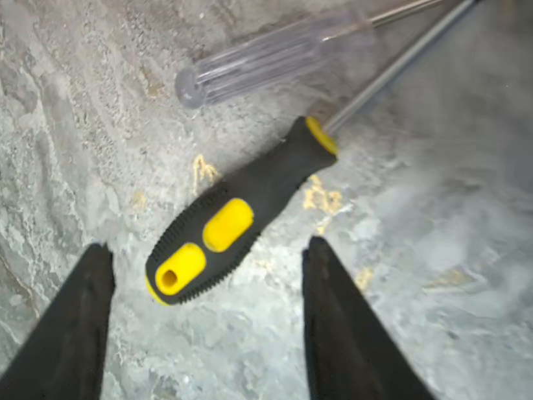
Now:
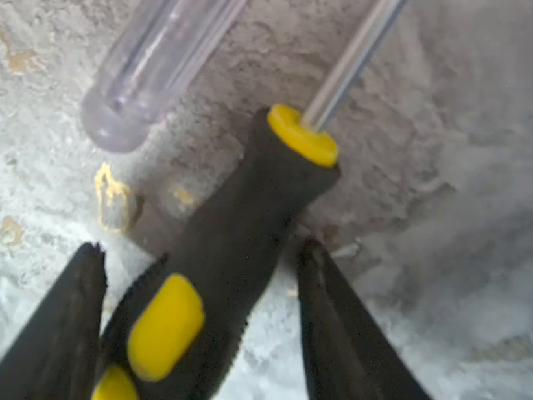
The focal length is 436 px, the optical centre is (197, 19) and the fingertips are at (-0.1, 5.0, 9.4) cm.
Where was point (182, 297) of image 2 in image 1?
[240, 209]
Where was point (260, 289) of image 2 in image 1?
[281, 209]
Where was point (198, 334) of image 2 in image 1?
[247, 230]
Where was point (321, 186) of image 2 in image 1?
[329, 162]
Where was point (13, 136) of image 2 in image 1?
[146, 136]
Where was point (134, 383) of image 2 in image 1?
[205, 253]
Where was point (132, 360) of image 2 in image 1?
[206, 240]
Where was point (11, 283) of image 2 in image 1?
[134, 237]
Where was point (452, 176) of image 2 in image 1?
[404, 158]
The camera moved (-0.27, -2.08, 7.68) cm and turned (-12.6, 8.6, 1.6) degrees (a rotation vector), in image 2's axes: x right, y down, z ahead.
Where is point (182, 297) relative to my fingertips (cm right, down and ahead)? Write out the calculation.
In image 1: (240, 209)
Lens distortion: small
With the camera's turn undone = (240, 209) rotated by (12.6, -8.6, -1.6) degrees = (177, 102)
Shift in y = 102 − 297 = -195 px
Pixels from centre = 102 − 19 = 83 px
Depth = (focal length × move down − pixels from centre × move ahead) / shift = (436 × (-2.08) − 83 × 7.68) / (-195) = (-906.88 − 637.44) / (-195) = -1544.32 / (-195) = 7.9 cm
Right of the camera ≈ -0.3 cm
Down from the camera ≈ 4.7 cm
From the fingertips = (right, down, depth) − fingertips = (-0.3, 4.7, 7.9) − (-0.1, 5.0, 9.4) = (-0.2, -0.3, -1.5) cm
Would the fingertips close on that exact spot? yes
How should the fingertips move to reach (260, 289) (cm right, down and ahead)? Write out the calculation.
In image 1: (281, 209)
Lens distortion: small
With the camera's turn undone = (281, 209) rotated by (12.6, -8.6, -1.6) degrees = (215, 100)
Shift in y = 100 − 289 = -189 px
Pixels from centre = 100 − 19 = 81 px
Depth = (focal length × move down − pixels from centre × move ahead) / shift = (436 × (-2.08) − 81 × 7.68) / (-189) = (-906.88 − 622.08) / (-189) = -1528.96 / (-189) = 8.1 cm
Right of the camera ≈ 1.2 cm
Down from the camera ≈ 4.7 cm
From the fingertips = (right, down, depth) − fingertips = (1.2, 4.7, 8.1) − (-0.1, 5.0, 9.4) = (1.3, -0.3, -1.3) cm
Would the fingertips close on that exact spot? yes
